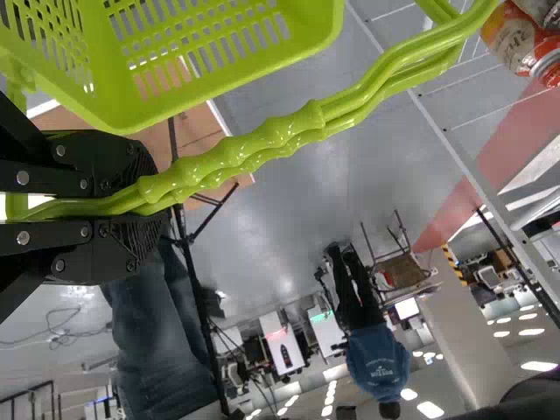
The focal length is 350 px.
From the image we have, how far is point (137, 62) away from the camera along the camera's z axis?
1.191 ft

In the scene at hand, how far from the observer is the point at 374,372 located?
3.454m

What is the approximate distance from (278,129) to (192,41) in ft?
0.823

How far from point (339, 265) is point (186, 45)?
14.818ft

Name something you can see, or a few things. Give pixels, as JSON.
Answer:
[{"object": "slotted lime-green plastic basket", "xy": [219, 65]}]

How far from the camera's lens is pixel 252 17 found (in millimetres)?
353

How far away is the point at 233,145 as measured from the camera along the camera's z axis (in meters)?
0.170

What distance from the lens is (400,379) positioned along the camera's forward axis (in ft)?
11.133

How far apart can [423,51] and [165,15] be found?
0.967 ft

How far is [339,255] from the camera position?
183.53 inches

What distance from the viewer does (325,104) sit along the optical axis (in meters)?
0.173

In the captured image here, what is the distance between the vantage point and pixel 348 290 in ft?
15.223

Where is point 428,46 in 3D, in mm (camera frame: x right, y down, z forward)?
(75, -80, 171)

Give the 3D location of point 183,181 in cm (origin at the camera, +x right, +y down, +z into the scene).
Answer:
(-4.8, -1.3, 17.3)
